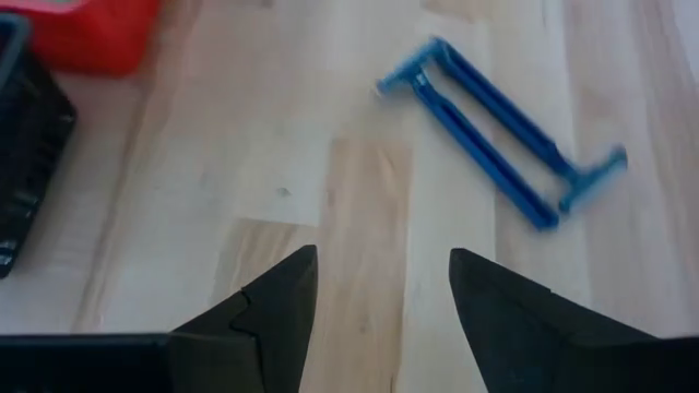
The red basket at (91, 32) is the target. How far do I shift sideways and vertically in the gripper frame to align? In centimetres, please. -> 13.3 to the left and 7.3 up
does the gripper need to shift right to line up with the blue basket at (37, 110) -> Nope.
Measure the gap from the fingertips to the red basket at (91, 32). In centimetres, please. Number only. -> 17.4
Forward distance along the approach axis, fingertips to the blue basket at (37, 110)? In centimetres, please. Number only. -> 6.8
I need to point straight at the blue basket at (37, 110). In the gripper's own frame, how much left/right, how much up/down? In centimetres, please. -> 15.5 to the left and 3.9 up
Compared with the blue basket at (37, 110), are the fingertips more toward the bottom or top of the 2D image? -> Bottom.
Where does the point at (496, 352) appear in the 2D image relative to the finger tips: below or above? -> Below.
